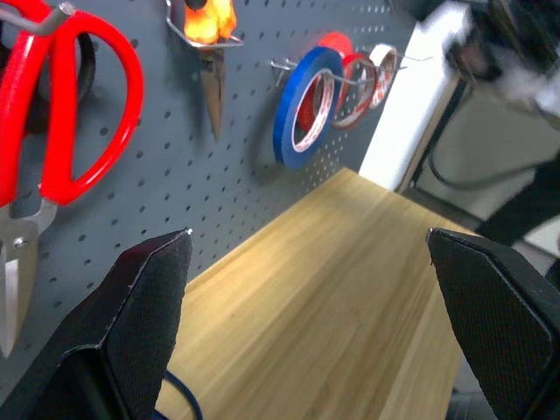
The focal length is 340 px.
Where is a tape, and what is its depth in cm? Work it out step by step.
Pixel: (321, 61)
Endpoints: (286, 165), (328, 48)
Size in the image = √((328 − 286)² + (165 − 48)²) = 124 px
Real size ≈ 11.9 cm
Distance = focal length × real size ÷ size in the image = 340 × 11.9 ÷ 124 = 32.6 cm
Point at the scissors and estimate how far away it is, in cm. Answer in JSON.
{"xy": [59, 190], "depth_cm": 13.2}
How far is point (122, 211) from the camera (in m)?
0.260
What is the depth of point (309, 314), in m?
0.387
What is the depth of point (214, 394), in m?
0.300
